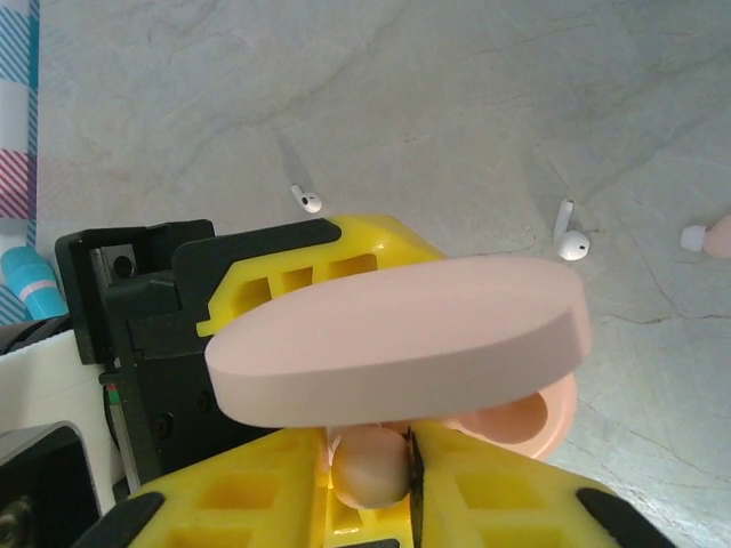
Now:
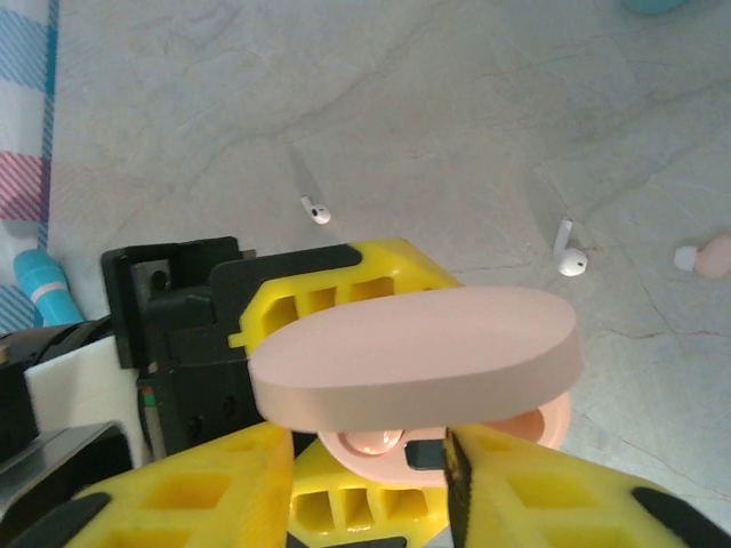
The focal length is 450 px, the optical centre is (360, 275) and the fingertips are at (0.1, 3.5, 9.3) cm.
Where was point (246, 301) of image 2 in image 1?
[214, 285]
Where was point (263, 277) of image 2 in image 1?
[232, 258]
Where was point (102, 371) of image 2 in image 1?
[60, 367]
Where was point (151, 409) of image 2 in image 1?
[116, 407]
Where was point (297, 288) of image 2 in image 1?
[270, 268]
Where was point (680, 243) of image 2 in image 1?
[687, 223]
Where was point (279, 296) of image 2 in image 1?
[250, 278]
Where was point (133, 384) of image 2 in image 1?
[96, 380]
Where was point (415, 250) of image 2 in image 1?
[401, 225]
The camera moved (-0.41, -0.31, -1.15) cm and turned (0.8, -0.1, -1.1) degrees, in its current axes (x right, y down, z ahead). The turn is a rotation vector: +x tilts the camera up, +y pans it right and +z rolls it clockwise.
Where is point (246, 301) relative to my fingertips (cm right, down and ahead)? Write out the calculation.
Same point in image 1: (214, 285)
Lens distortion: small
Without the rotation = (214, 285) rotated by (-0.8, 0.1, 1.1) degrees = (215, 288)
Parallax in x = 215 - 246 = -31 px
Pixels from centre = 215 - 360 = -145 px
Depth = (focal length · move right - pixels from centre · move ahead) / parallax = (450 · (-0.41) - (-145) · (-1.15)) / (-31) = (-184.5 - 166.75) / (-31) = -351.25 / (-31) = 11.3 cm
Right of the camera = (x - centre x) · depth / focal length = (246 - 360) · 11.3 / 450 = -2.9 cm
Down from the camera = (y - centre y) · depth / focal length = (301 - 275) · 11.3 / 450 = 0.7 cm
Offset = (right, down, depth) - fingertips = (-2.9, 0.7, 11.3) - (0.1, 3.5, 9.3) = (-3.0, -2.8, 2.0) cm
Between the fingers? no
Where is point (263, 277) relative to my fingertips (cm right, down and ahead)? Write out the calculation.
Same point in image 1: (232, 258)
Lens distortion: small
Without the rotation = (232, 258) rotated by (-0.8, 0.1, 1.1) degrees = (233, 262)
Parallax in x = 233 - 263 = -30 px
Pixels from centre = 233 - 360 = -127 px
Depth = (focal length · move right - pixels from centre · move ahead) / parallax = (450 · (-0.41) - (-127) · (-1.15)) / (-30) = (-184.5 - 146.05) / (-30) = -330.55 / (-30) = 11.0 cm
Right of the camera = (x - centre x) · depth / focal length = (263 - 360) · 11.0 / 450 = -2.4 cm
Down from the camera = (y - centre y) · depth / focal length = (277 - 275) · 11.0 / 450 = 0.0 cm
Offset = (right, down, depth) - fingertips = (-2.4, 0.0, 11.0) - (0.1, 3.5, 9.3) = (-2.5, -3.5, 1.7) cm
Between the fingers? no
